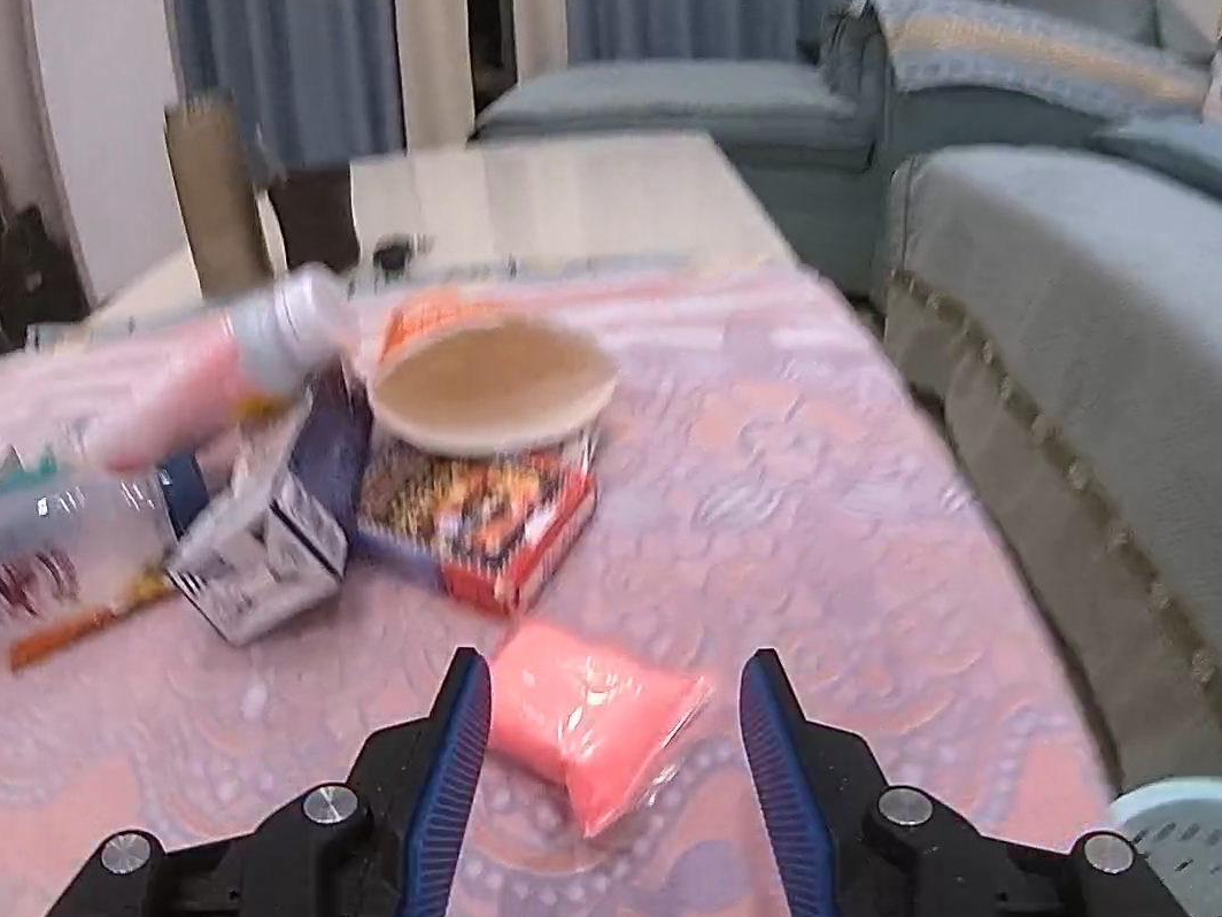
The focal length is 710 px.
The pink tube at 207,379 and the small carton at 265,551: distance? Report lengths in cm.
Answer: My estimate is 9.9 centimetres.
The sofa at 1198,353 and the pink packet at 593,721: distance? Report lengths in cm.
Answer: My estimate is 54.4 centimetres.
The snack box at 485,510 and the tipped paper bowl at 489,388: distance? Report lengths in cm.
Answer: My estimate is 5.1 centimetres.
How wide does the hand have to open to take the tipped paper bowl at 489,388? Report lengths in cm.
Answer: Approximately 5.1 centimetres.
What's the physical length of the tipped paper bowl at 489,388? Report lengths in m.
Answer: My estimate is 0.096 metres.
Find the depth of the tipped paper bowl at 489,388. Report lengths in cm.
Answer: Somewhere near 27.0 centimetres.
